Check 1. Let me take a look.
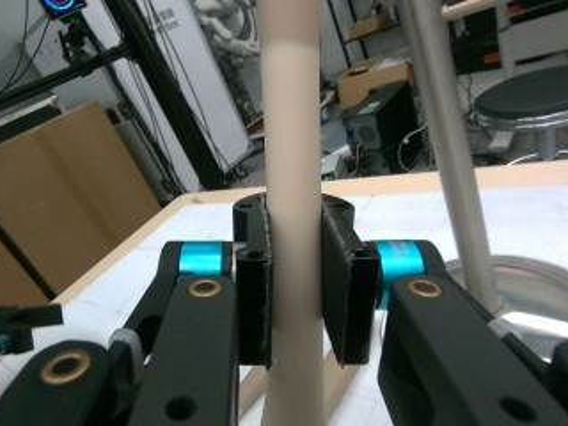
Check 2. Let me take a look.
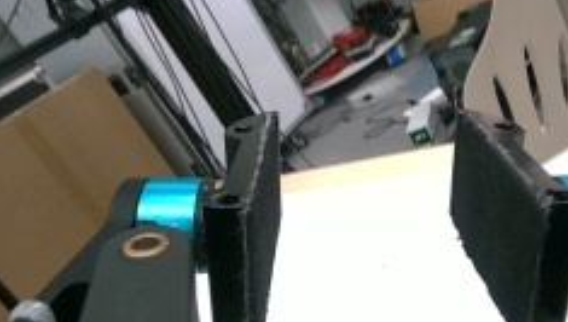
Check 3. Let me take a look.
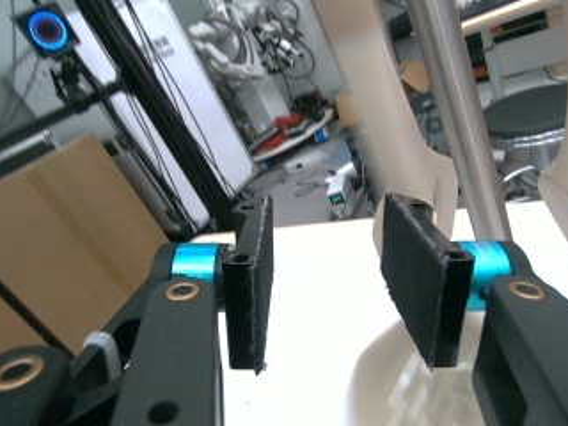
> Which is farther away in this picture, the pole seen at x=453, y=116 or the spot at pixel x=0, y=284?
the spot at pixel x=0, y=284
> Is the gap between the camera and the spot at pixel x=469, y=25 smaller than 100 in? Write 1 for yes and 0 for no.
1
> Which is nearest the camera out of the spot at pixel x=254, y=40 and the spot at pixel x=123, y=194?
the spot at pixel x=123, y=194
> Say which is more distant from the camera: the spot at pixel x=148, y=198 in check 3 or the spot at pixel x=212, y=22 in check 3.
the spot at pixel x=212, y=22 in check 3
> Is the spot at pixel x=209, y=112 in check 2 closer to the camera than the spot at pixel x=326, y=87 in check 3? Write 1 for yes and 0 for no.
1
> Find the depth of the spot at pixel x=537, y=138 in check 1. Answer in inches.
approx. 45.8 in
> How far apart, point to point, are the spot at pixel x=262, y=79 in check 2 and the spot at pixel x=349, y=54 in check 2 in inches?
approx. 24.4 in
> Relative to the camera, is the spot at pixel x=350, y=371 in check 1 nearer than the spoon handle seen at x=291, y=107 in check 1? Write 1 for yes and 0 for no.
0
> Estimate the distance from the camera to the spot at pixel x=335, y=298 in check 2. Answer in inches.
approx. 17.2 in
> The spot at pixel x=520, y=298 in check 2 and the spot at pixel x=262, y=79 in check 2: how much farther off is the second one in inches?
approx. 96.5 in
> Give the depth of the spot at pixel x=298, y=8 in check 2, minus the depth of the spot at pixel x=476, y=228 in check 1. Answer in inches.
108.4 in
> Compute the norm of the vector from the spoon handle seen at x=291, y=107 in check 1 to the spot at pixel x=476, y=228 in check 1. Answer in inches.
approx. 7.6 in
